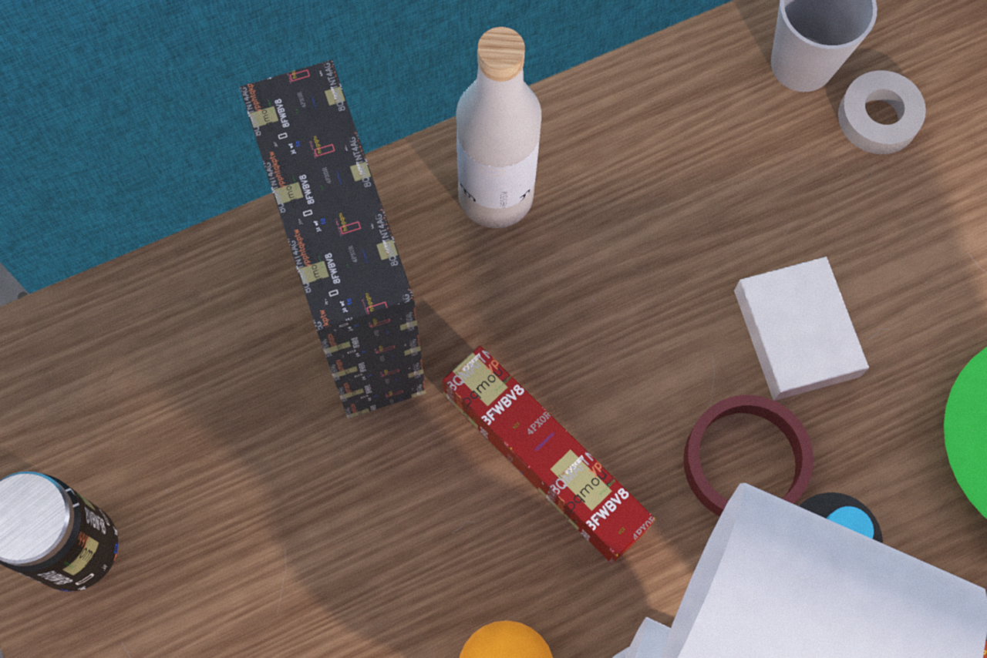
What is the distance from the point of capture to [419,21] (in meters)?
1.675

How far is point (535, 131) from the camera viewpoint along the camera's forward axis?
3.167ft

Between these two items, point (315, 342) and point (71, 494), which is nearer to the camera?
point (71, 494)

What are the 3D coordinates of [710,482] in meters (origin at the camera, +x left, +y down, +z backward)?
(-0.162, 0.115, -1.032)

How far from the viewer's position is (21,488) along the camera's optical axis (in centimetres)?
89.6

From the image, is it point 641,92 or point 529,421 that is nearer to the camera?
point 529,421

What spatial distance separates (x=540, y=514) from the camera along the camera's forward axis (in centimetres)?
102.3

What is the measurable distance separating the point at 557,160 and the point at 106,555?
0.460m

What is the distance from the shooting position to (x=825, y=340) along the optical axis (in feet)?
3.412

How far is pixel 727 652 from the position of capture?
0.578 metres

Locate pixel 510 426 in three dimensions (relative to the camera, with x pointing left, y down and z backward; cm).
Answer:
(-1.3, 7.1, -100.1)

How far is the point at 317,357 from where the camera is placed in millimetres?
1058

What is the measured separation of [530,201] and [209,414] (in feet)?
0.972

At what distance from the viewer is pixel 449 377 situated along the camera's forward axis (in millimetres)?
1011

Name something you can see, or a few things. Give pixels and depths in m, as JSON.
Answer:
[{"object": "box", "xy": [338, 236], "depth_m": 0.856}, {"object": "cup", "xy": [822, 27], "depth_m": 1.128}]

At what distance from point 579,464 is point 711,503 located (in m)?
0.103

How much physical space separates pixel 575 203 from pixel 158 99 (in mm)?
668

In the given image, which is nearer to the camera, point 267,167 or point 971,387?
point 267,167
